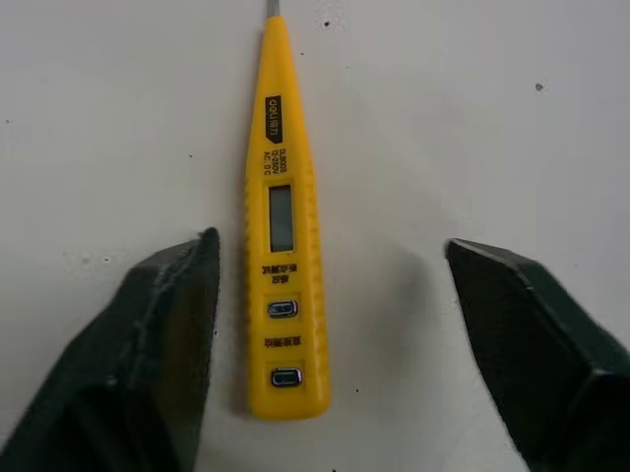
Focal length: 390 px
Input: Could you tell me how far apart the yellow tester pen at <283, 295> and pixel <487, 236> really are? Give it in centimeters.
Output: 5.8
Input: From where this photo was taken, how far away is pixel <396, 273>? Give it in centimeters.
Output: 10.0
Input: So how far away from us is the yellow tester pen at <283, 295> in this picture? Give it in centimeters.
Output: 8.9
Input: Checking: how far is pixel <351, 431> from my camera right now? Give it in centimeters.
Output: 8.9
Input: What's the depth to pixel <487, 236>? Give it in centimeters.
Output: 10.5
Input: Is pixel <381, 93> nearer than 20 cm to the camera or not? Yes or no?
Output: yes
